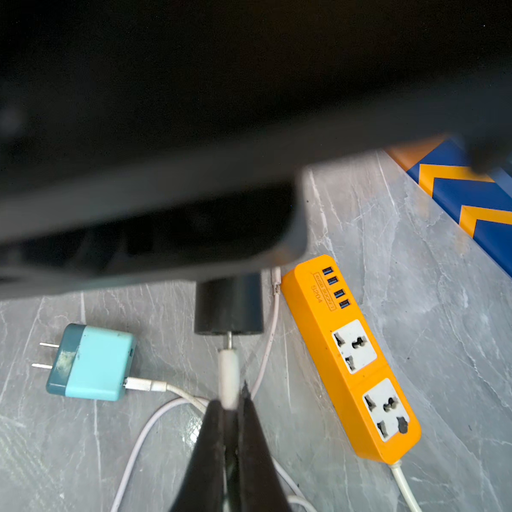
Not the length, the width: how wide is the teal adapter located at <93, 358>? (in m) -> 0.046 meters
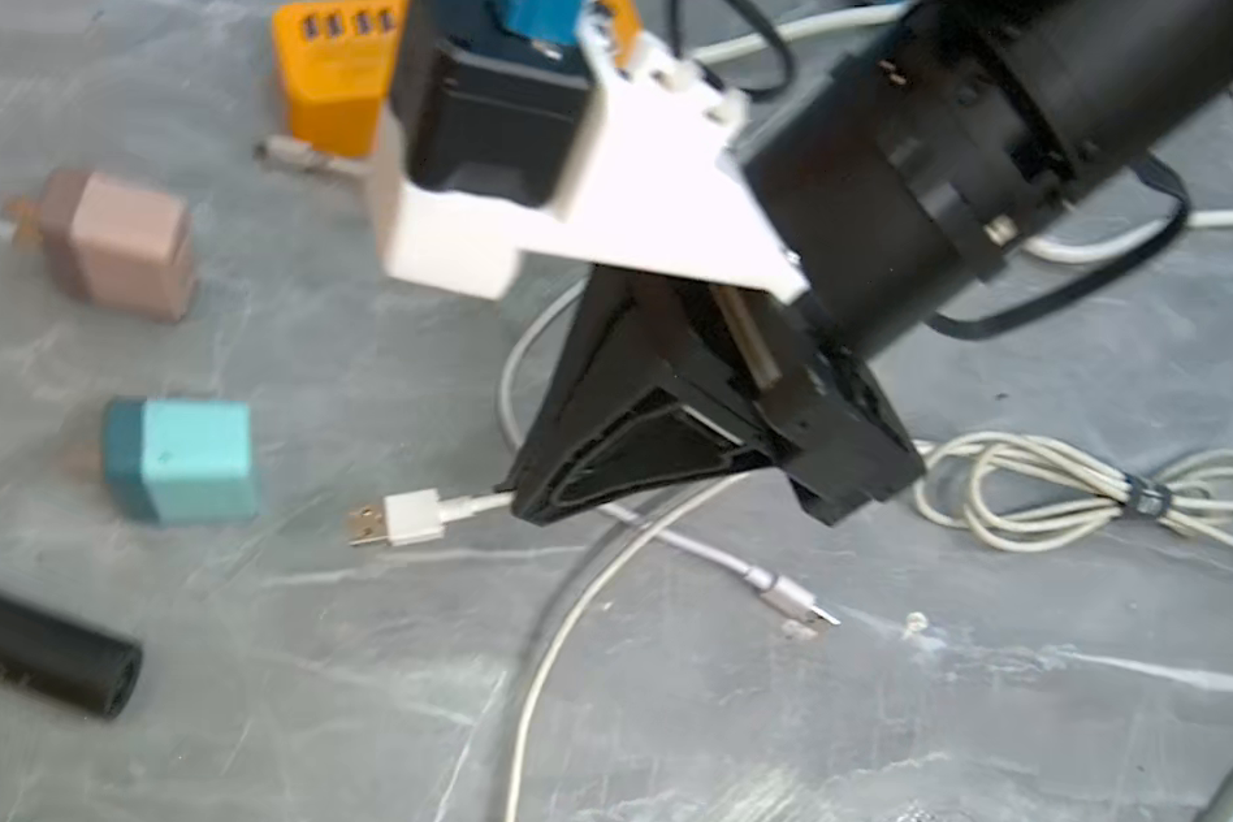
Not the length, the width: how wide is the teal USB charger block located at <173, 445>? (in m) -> 0.045 meters
